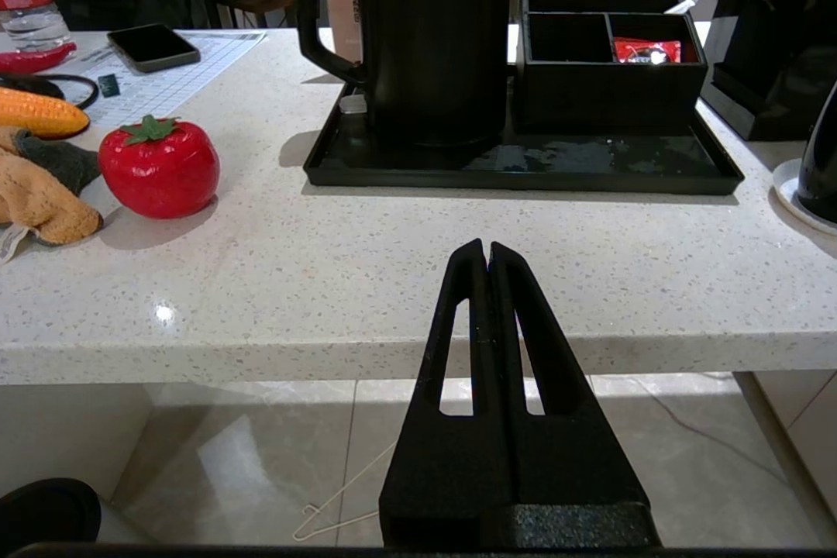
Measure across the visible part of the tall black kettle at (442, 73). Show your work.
Real size ≈ 16.0 cm
Edge pixels: (331, 73), (506, 73)
Size in the image = 506 - 331 = 175 px
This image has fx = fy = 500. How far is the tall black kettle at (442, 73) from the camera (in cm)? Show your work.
Depth = focal length × real size / size in the image = 500 × 16.0 / 175 = 45.7 cm
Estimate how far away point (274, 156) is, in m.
0.469
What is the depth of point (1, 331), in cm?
31.8
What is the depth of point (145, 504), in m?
1.158
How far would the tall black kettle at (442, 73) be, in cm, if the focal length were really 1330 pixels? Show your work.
Depth = focal length × real size / size in the image = 1330 × 16.0 / 175 = 121.6 cm
